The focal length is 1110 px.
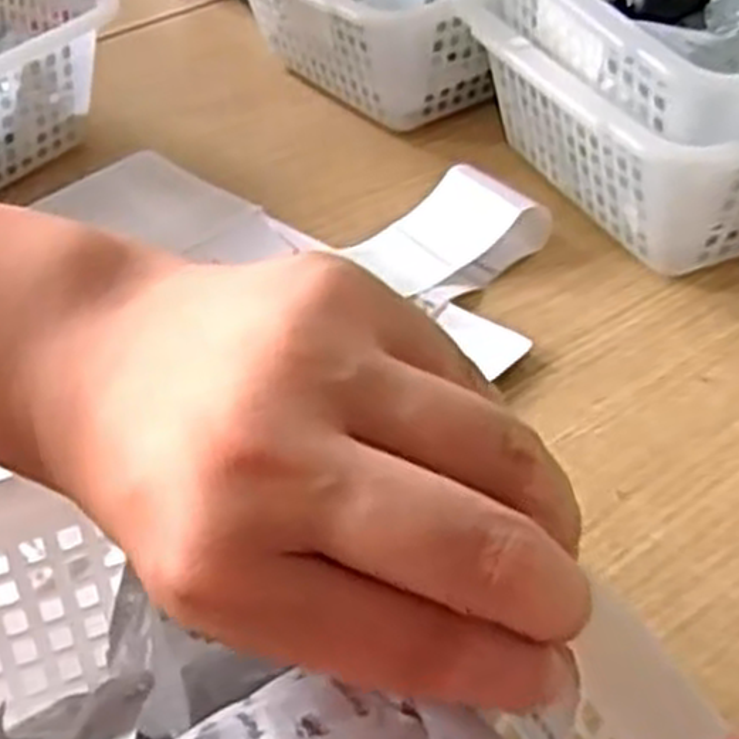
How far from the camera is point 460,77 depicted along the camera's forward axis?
0.640 meters

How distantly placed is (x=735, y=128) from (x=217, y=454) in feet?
1.007

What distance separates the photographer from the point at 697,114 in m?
0.442

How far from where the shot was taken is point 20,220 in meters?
0.303

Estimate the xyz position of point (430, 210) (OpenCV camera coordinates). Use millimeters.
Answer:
(31, -82, 570)

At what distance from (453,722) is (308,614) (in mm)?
67

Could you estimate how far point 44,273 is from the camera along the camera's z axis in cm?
29.4

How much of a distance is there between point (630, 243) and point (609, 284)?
2.2cm

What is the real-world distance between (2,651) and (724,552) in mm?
247

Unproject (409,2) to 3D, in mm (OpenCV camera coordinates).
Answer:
(21, -197, 583)

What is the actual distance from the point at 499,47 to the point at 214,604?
1.235 ft

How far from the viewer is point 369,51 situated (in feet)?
2.007

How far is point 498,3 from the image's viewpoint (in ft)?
1.859

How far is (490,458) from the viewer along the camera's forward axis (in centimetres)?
24.0

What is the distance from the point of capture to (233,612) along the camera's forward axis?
227mm

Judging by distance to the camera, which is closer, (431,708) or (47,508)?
(431,708)

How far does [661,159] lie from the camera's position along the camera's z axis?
0.461 metres

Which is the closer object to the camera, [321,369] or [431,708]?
[321,369]

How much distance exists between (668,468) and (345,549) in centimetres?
24.7

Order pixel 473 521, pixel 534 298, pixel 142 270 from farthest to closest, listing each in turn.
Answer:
1. pixel 534 298
2. pixel 142 270
3. pixel 473 521

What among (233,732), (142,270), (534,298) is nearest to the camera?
(233,732)

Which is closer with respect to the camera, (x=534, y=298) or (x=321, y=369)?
(x=321, y=369)

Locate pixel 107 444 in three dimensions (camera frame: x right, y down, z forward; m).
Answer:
(-0.062, 0.018, 0.260)
